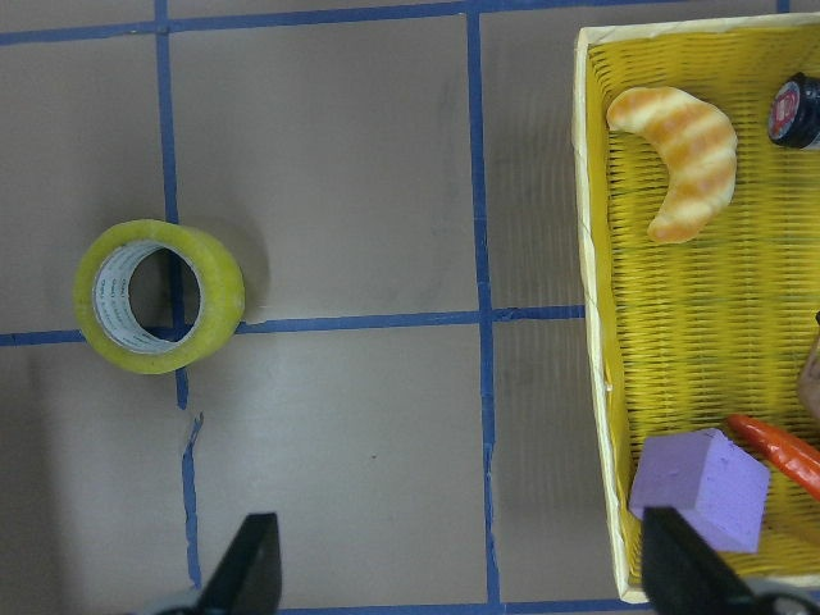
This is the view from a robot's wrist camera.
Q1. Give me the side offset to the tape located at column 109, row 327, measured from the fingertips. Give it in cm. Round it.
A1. Left: 23 centimeters

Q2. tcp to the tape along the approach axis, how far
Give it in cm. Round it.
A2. 27 centimeters

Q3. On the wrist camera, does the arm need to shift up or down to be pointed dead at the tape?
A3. Up

